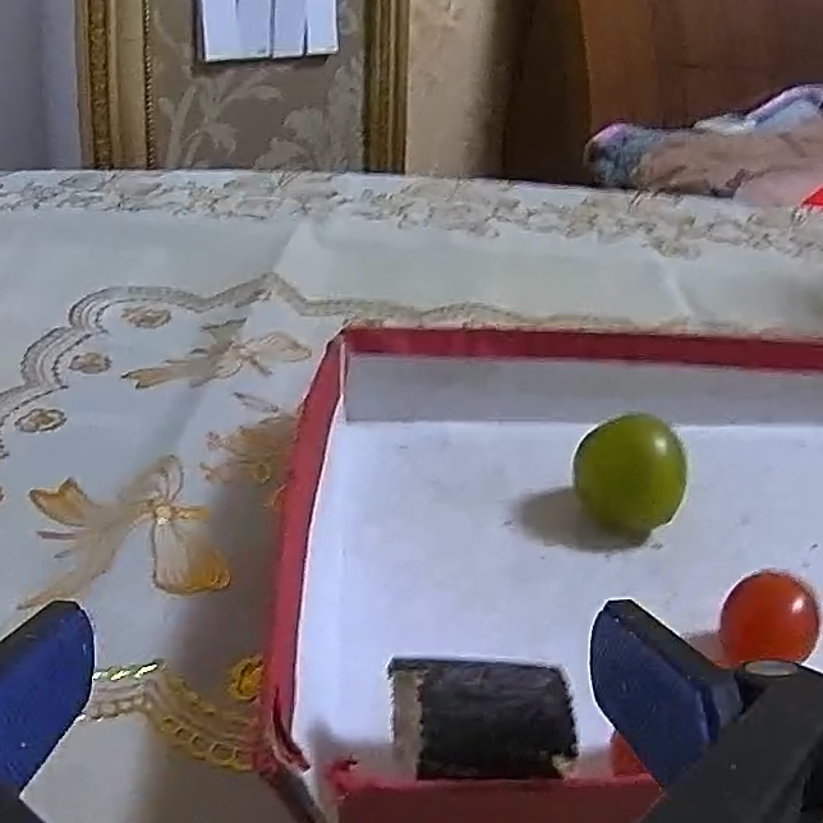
One statement says the wooden headboard at (725, 10) is right of the image centre; another says it is left. Which should be rejected, the first or the second?
Answer: the second
Which way, right or left, should the red tray at (610, 343) be pushed, as seen from the camera, to bring it to the middle of the picture?
Answer: left
Is the horizontal gap from the red tray at (610, 343) to the left edge bigger than half the image width?
Answer: yes
